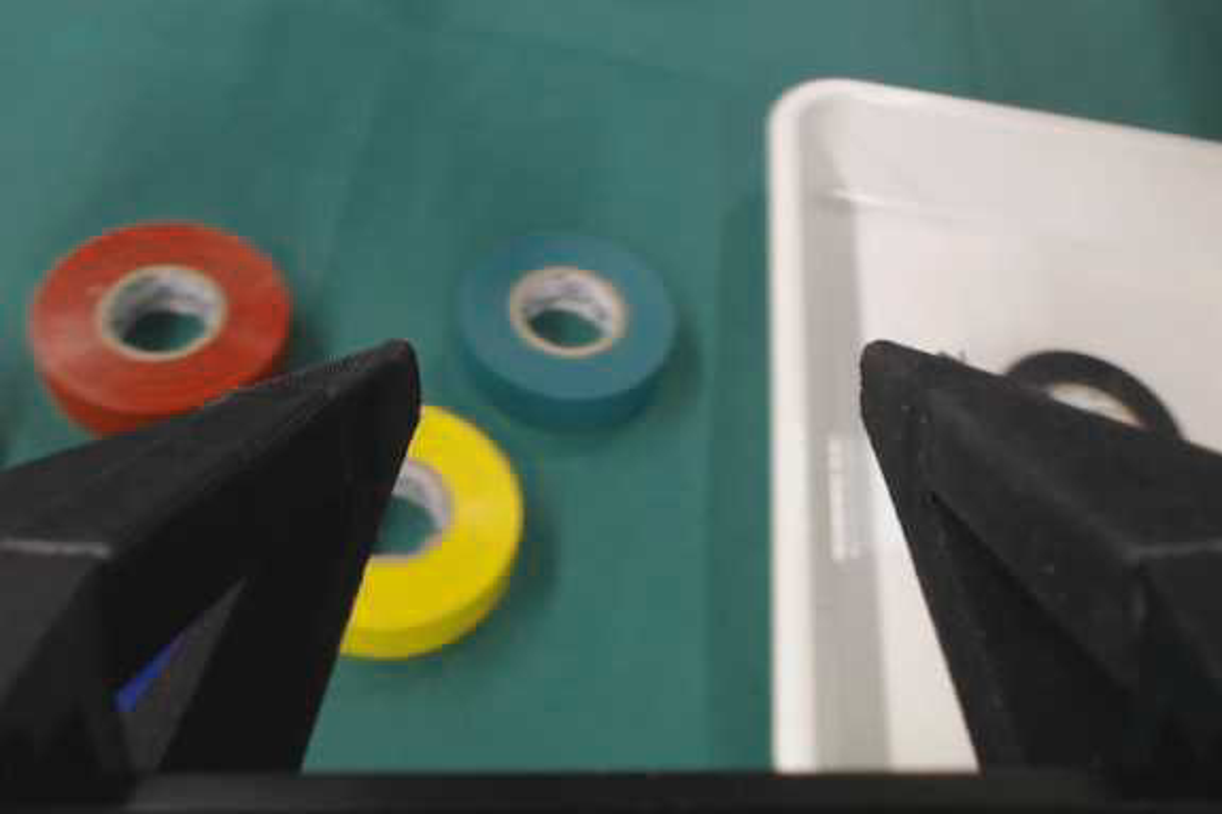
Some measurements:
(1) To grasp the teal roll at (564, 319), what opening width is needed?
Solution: About 2.7 inches, judging by the image.
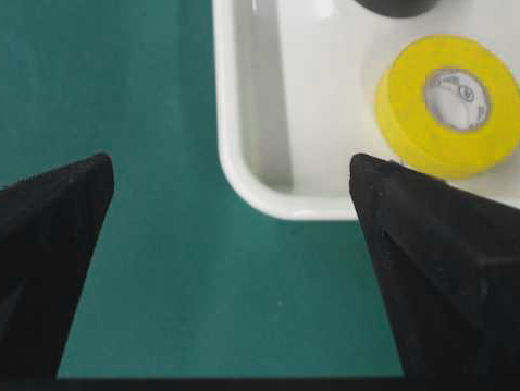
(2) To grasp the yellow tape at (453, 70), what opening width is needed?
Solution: About 2.8 inches, judging by the image.
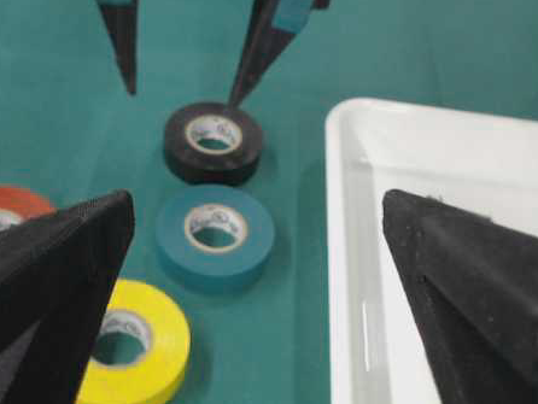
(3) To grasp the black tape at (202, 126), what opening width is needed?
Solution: About 2.4 inches, judging by the image.
